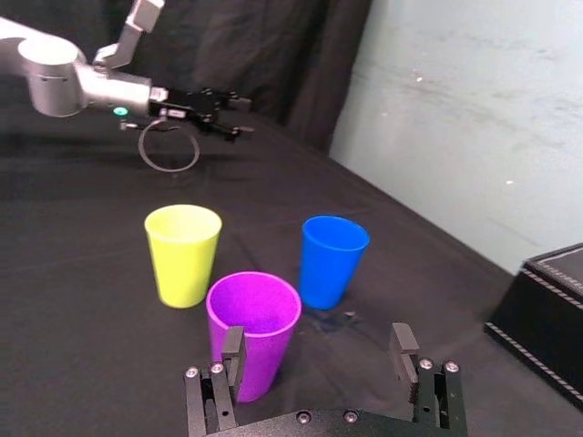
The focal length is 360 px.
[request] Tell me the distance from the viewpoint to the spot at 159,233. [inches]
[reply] Estimated at 12.7in.
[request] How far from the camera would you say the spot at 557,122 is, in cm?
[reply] It's roughly 64.6cm from the lens.
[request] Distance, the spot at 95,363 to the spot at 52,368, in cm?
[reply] ~2.8cm
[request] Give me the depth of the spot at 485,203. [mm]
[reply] About 781mm from the camera.
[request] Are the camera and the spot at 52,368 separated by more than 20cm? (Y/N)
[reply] Y.
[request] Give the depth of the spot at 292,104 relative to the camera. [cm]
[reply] Roughly 105.4cm from the viewpoint.
